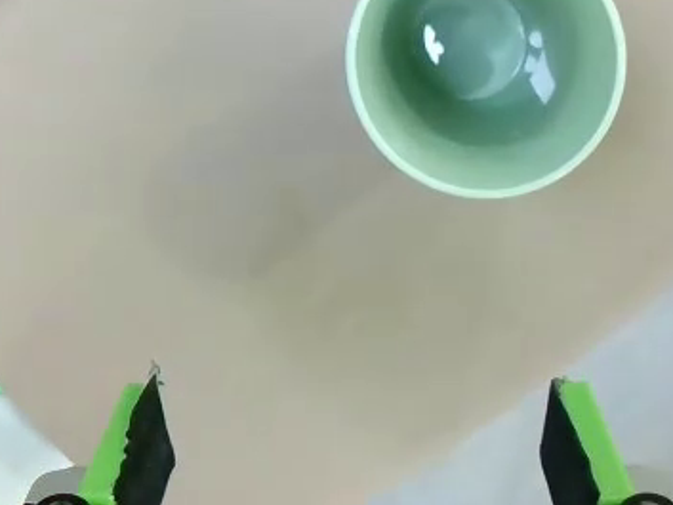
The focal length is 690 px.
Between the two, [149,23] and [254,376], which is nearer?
[149,23]

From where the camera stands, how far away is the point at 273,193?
0.397 meters

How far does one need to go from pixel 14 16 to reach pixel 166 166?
0.461 ft

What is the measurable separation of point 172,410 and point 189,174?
0.556 feet

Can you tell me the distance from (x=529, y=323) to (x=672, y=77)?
16.4cm

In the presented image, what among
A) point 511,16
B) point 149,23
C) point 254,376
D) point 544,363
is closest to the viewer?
point 511,16

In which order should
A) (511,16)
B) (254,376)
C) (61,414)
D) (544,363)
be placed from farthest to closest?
(61,414), (254,376), (544,363), (511,16)

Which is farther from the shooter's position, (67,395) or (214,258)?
(67,395)

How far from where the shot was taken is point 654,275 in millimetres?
377

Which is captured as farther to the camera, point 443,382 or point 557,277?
point 443,382

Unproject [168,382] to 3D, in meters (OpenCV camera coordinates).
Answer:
(-0.113, 0.088, 0.454)

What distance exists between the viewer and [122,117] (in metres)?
0.395

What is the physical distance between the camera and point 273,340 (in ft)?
1.410

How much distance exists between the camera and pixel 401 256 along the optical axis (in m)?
0.398

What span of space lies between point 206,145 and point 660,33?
0.864 feet

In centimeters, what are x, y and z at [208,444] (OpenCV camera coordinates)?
(-8.9, 13.5, 46.7)

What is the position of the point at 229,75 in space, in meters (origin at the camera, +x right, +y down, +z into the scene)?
(-0.060, -0.099, 0.377)

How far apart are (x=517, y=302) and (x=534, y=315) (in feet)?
0.046

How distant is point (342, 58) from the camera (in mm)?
364

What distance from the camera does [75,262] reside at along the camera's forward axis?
1.427 ft

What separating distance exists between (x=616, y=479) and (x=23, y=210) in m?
0.417

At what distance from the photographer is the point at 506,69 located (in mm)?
348

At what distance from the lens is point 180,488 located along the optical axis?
487 millimetres
